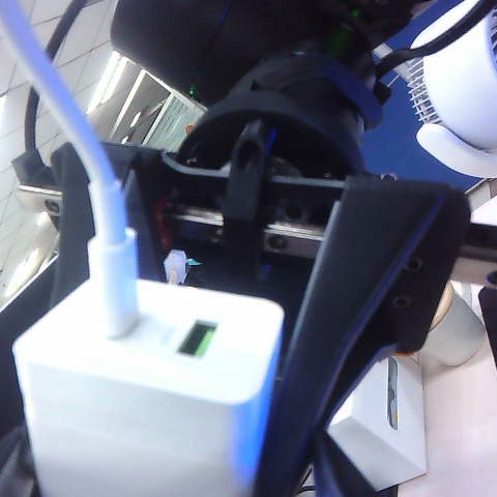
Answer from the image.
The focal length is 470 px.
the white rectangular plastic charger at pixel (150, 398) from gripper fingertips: 1.0 inches
